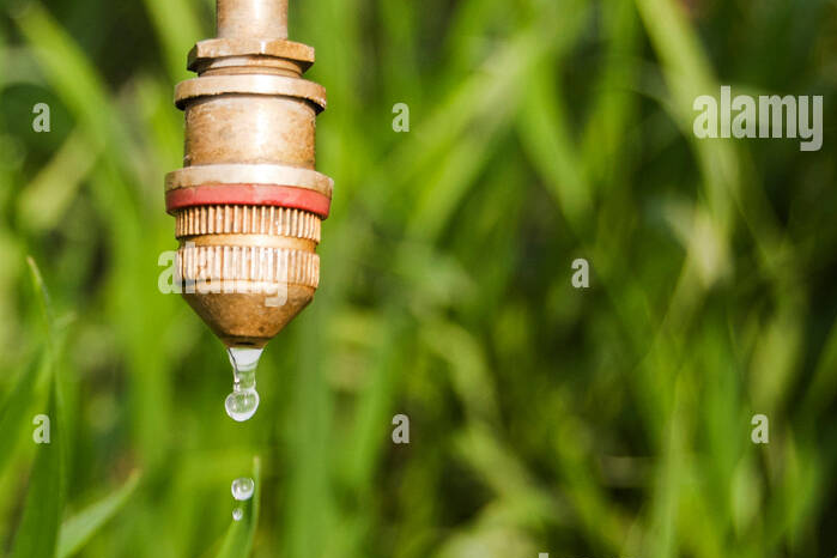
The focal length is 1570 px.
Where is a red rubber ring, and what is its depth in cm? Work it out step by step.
Pixel: (248, 196)
Edges: (164, 195), (329, 199)
Apparent size = √((329 − 164)² + (199 − 195)²) = 165 px
Actual size ≈ 2.6 cm
Distance = focal length × actual size / apparent size = 1570 × 2.6 / 165 = 24.7 cm
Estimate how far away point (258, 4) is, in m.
0.25
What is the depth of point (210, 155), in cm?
24.8
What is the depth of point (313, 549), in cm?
46.0
